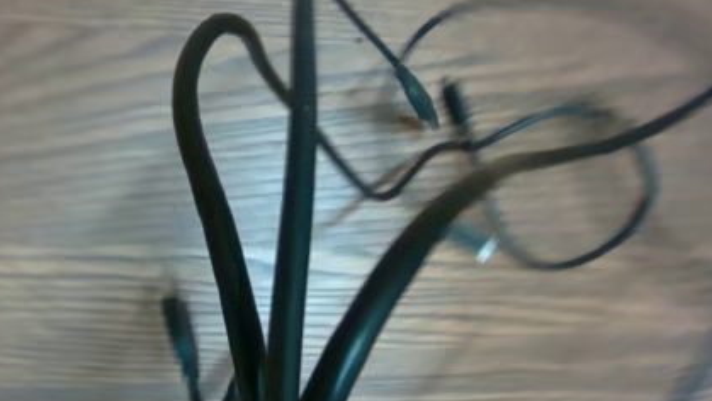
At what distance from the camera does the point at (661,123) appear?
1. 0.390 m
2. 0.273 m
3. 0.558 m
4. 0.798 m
1
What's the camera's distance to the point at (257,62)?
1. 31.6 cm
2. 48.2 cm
1
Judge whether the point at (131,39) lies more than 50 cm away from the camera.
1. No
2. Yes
1
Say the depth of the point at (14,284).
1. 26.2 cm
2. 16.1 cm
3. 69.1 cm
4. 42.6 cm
1
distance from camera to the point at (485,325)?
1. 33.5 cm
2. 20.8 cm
1
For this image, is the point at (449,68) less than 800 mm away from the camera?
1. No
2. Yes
2
